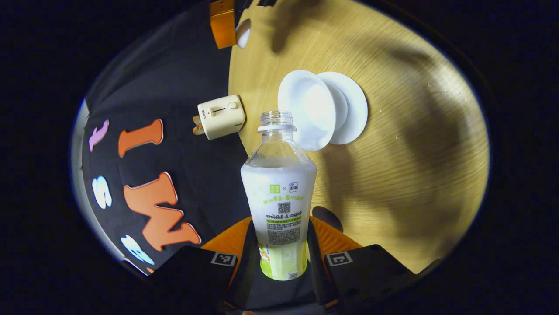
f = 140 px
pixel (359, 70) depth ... 4.1 in.
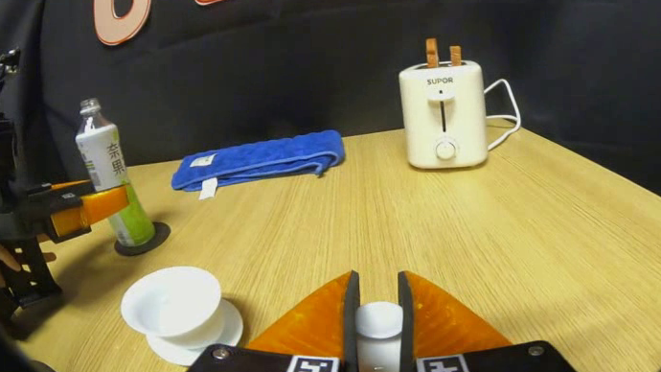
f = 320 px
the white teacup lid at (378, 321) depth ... 4.5 in.
